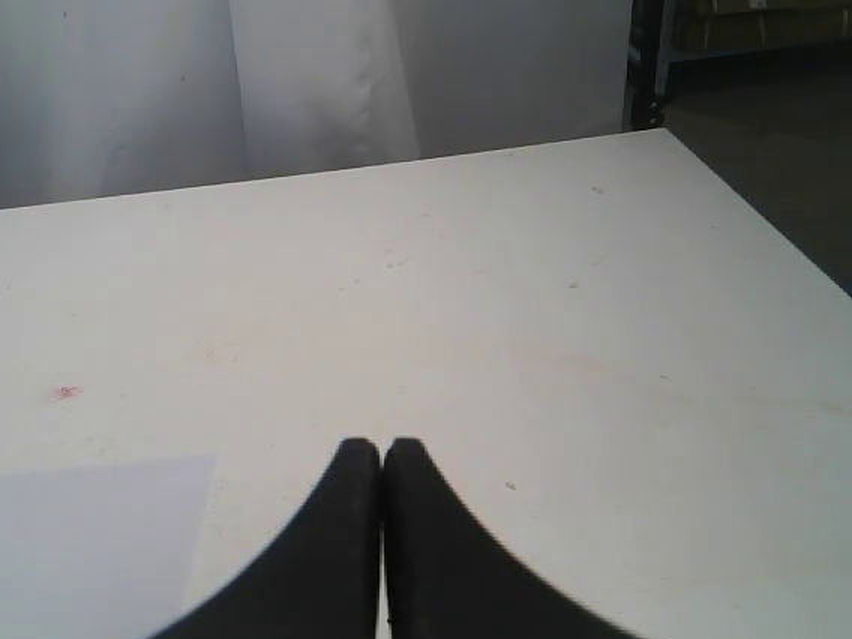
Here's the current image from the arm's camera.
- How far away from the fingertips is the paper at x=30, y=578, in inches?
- 10.7 in
